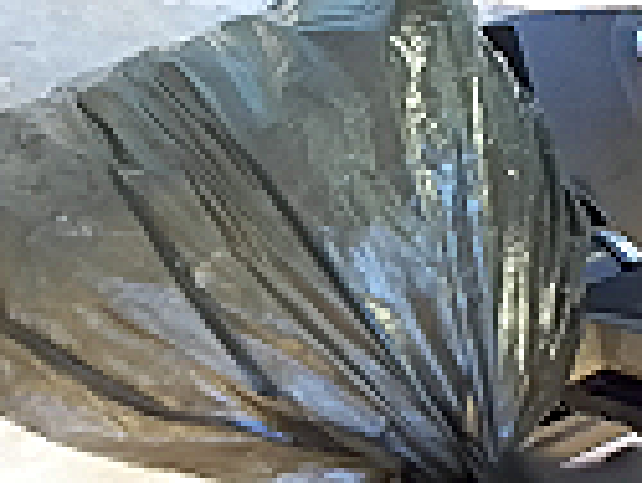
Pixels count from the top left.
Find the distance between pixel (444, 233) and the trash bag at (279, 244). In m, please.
I get 0.049 m.
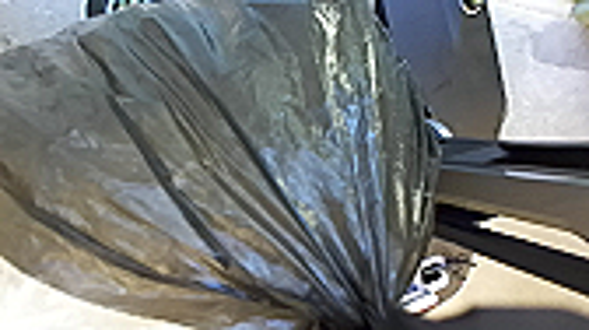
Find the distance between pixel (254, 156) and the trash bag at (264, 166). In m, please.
I get 0.007 m.
